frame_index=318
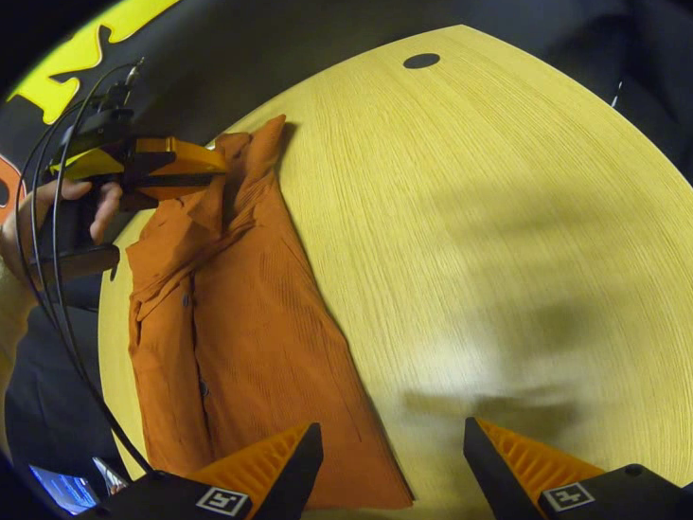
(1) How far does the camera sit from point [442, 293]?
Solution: 0.219 m.
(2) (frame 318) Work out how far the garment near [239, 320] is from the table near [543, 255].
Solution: 0.297 m.
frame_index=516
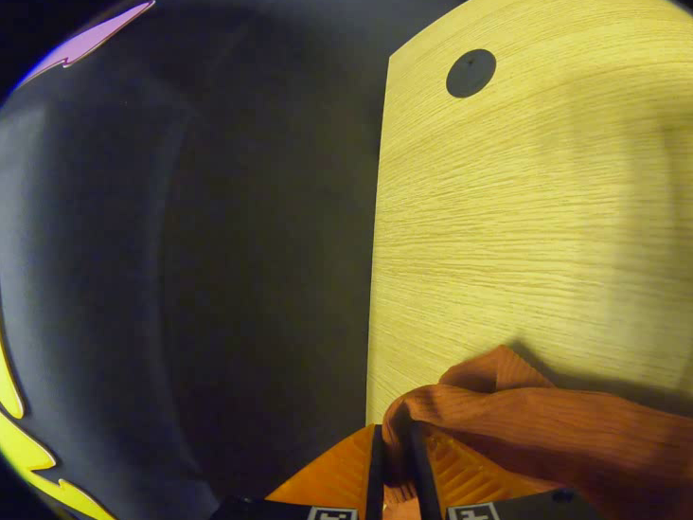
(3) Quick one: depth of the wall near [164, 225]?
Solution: 0.221 m.
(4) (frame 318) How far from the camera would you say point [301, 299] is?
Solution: 0.278 m.
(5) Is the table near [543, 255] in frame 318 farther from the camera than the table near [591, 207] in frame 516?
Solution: Yes.
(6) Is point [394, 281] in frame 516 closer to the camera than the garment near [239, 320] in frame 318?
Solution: Yes.
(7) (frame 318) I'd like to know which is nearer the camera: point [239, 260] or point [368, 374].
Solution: Point [368, 374].
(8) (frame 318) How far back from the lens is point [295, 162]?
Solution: 0.375 m.
